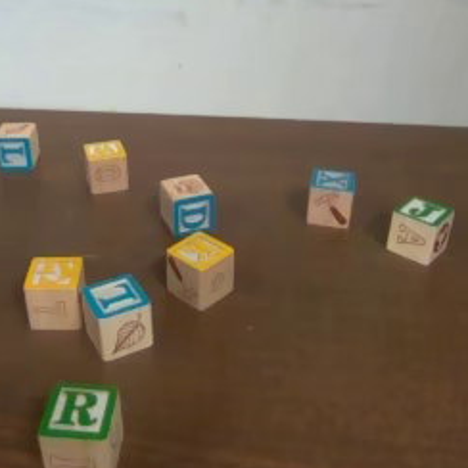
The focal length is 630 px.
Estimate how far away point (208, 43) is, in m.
0.594
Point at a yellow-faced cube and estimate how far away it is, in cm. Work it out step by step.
Pixel: (198, 256)
Opposite edges: (200, 233), (200, 309)
Size in the image = 309 − 233 = 76 px
Real size ≈ 4.6 cm
Depth = focal length × real size / size in the image = 630 × 4.6 / 76 = 38.1 cm
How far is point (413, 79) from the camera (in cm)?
58.3
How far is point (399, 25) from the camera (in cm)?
56.1
